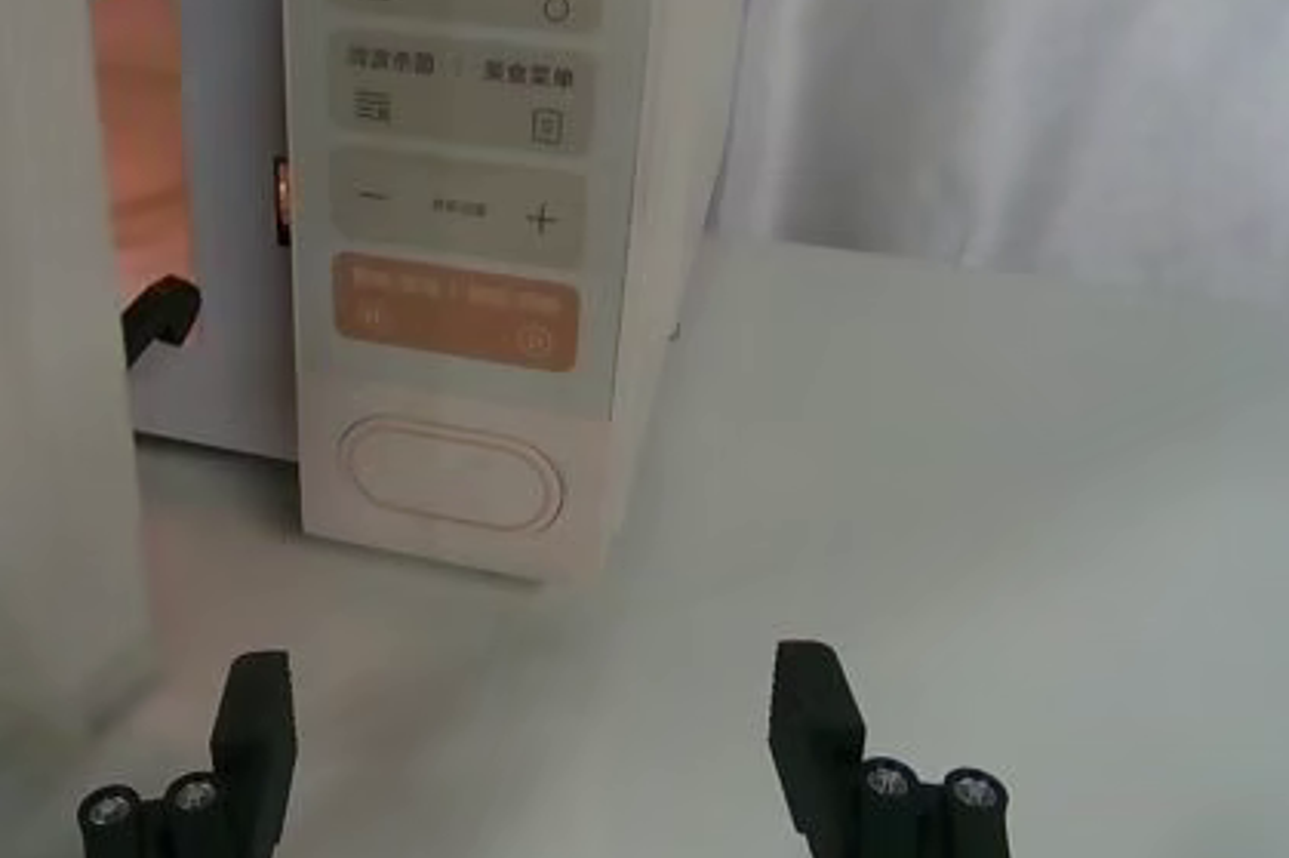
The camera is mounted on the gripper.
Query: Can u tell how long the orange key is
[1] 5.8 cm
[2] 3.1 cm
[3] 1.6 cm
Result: 1
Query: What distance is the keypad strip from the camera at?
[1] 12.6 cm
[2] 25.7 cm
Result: 2
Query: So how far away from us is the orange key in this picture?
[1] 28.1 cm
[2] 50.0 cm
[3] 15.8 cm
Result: 1
